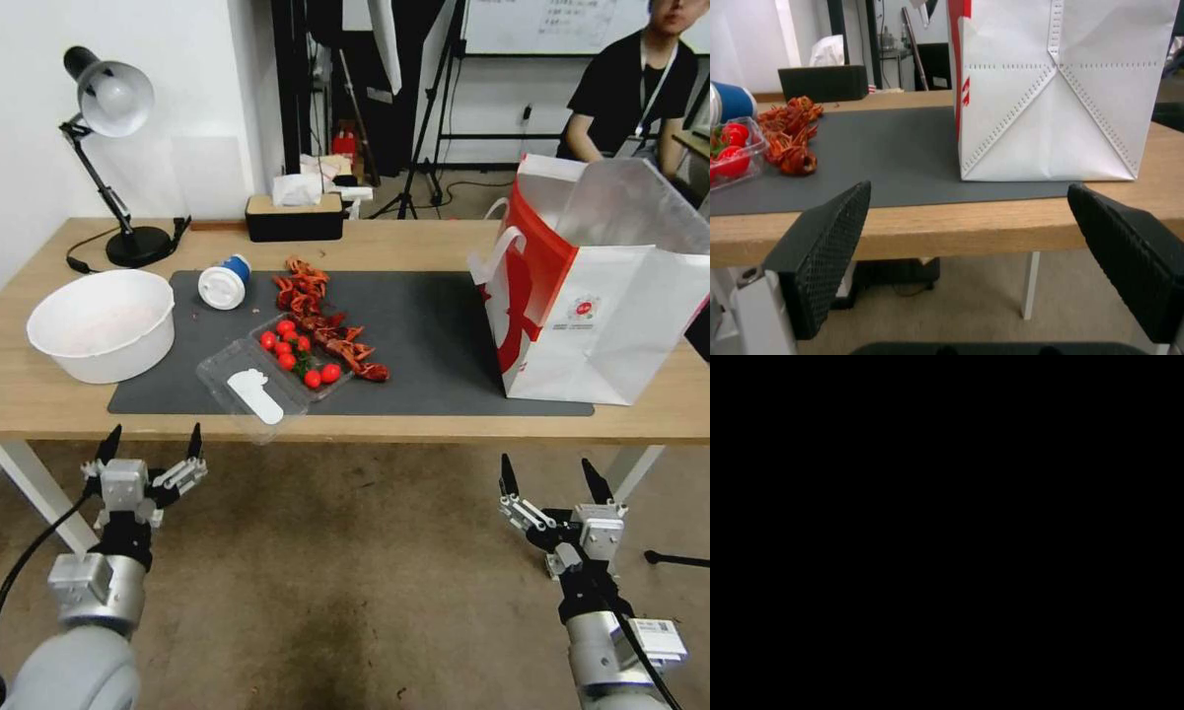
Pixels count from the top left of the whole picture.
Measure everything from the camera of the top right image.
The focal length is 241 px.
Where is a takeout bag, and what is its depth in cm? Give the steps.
Location: (1056, 93)
Edge pixels: (960, 91), (1157, 91)
Size in the image = 1157 − 960 = 197 px
Real size ≈ 19.9 cm
Distance from the camera = focal length × real size / size in the image = 241 × 19.9 / 197 = 24.3 cm
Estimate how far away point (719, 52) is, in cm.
77.1
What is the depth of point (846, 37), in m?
0.984
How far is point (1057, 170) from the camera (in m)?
0.277
